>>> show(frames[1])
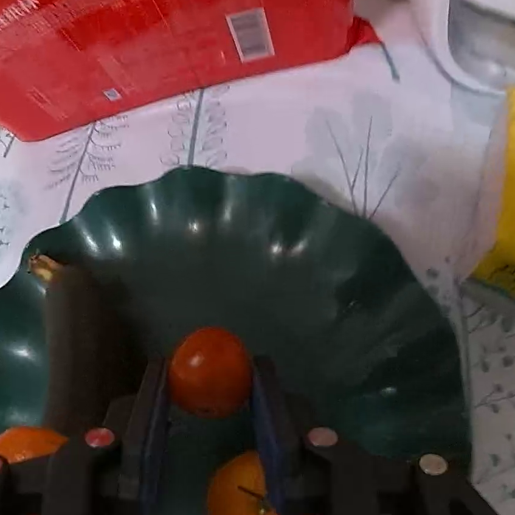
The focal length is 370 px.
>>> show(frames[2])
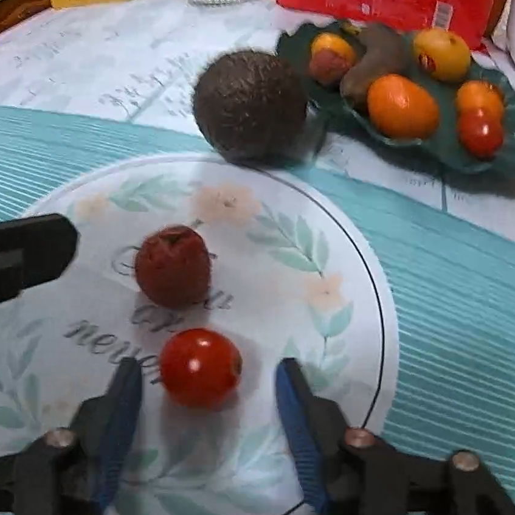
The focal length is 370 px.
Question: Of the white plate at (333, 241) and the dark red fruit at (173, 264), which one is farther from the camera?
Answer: white plate

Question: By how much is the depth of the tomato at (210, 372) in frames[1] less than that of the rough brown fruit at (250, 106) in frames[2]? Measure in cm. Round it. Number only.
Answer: 5

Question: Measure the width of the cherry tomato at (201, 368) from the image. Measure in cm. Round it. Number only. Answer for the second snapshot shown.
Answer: 3

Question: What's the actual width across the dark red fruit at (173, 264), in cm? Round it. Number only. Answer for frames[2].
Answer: 3

